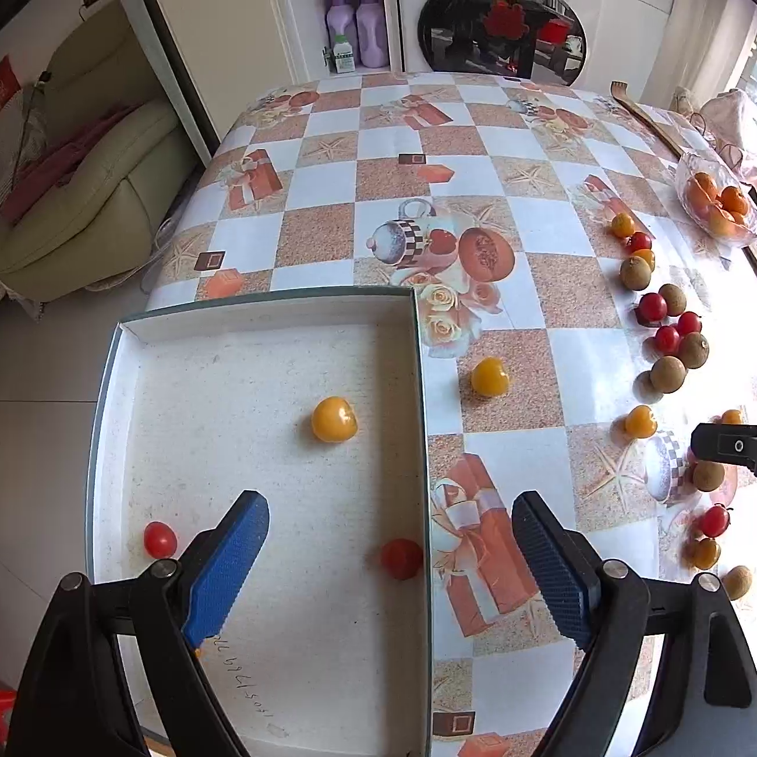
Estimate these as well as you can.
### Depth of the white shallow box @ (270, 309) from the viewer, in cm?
21 cm

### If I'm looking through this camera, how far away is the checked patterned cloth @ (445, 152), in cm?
29 cm

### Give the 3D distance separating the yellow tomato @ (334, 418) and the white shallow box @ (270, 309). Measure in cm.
8 cm

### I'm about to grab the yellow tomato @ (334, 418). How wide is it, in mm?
24 mm

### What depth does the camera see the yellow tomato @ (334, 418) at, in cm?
18 cm

